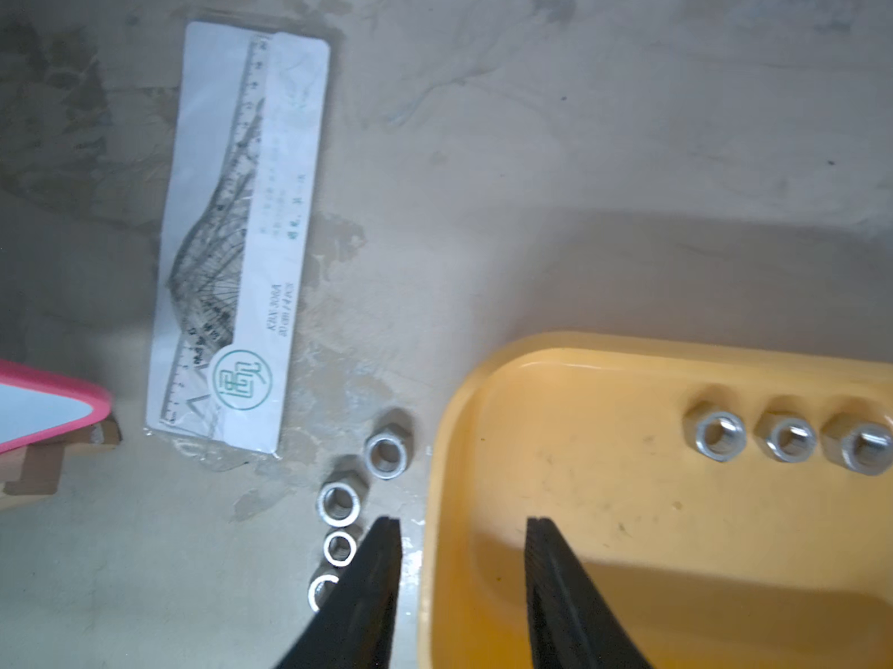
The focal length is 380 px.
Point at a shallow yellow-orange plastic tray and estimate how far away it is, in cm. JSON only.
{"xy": [754, 561], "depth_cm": 19.8}
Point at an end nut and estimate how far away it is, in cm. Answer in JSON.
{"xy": [860, 444], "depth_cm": 18.6}
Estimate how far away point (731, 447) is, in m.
0.19
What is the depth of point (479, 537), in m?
0.21
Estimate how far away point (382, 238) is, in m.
0.21
